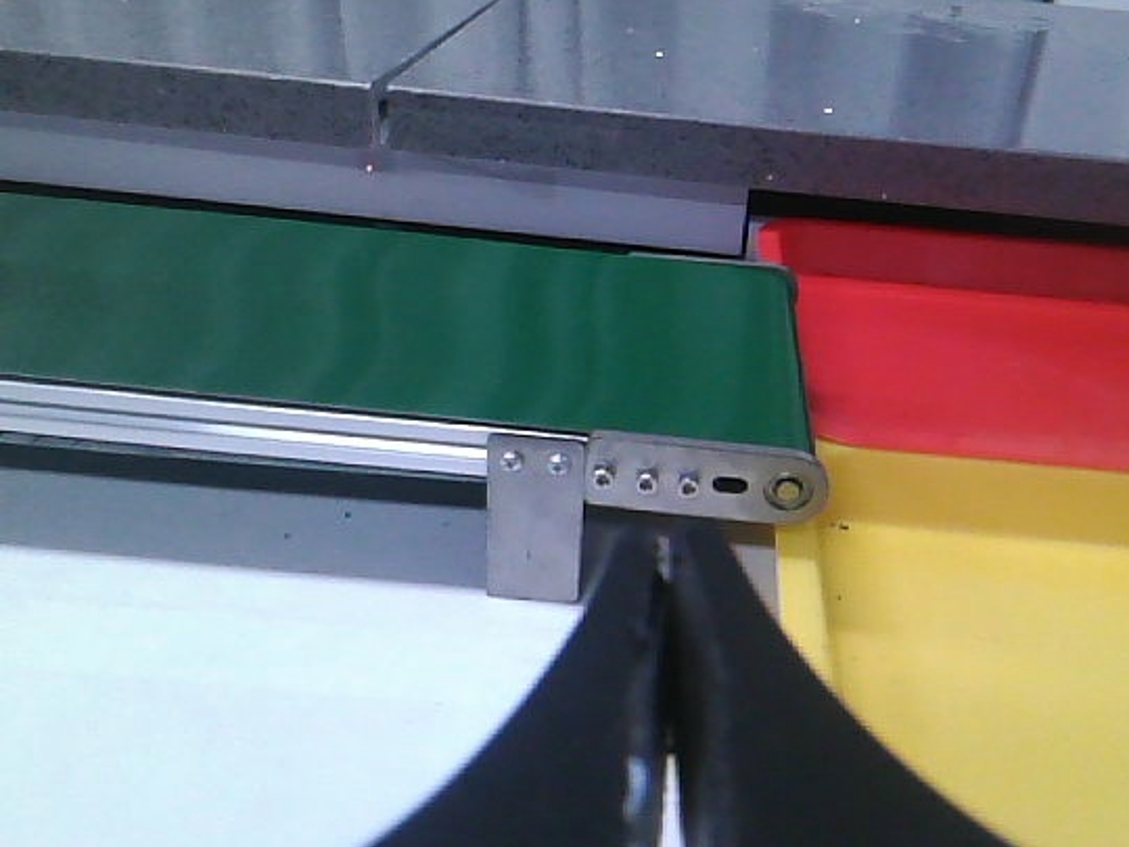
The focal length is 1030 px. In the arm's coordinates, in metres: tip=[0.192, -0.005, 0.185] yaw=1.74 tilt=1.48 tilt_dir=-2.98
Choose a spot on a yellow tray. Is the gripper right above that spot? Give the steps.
Yellow tray: at (1046, 666)
Where the gripper would land: below the image
Gap right in the image ≈ 0.130 m
Gap up in the image ≈ 0.180 m
Image right, in the arm's axes = (cos(yaw), sin(yaw)) = (cos(1.74), sin(1.74)) = (-0.168, 0.986)
Image up, in the arm's axes = (-sin(yaw), cos(yaw)) = (-0.986, -0.168)
Move = gap right * image right + gap up * image up = 0.130 * (-0.168, 0.986) + 0.180 * (-0.986, -0.168) = (-0.199, 0.098) m
Goal = tip + move = (0.192, -0.005) + (-0.199, 0.098) = (-0.007, 0.093) m
Distance to move = sqrt((-0.199)^2 + 0.098^2) = 0.222 m
Lined up (within 0.02 m)? 0.222 >= 0.02, so no
